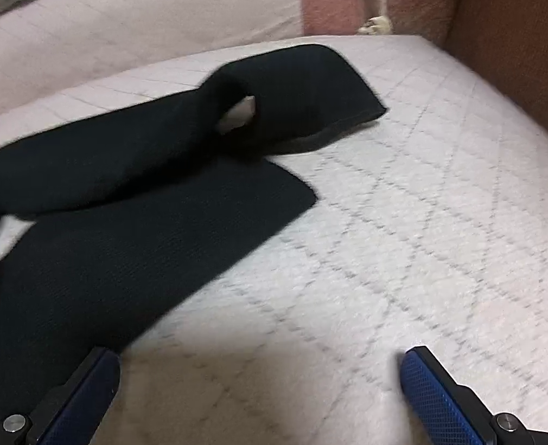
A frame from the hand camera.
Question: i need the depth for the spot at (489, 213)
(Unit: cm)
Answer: 17.3 cm

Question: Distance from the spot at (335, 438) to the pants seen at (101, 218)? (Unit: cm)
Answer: 13.7 cm

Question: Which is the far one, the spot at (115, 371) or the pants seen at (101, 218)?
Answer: the pants seen at (101, 218)

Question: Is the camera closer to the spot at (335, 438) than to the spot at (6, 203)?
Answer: yes

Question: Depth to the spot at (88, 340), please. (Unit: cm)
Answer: 10.6 cm

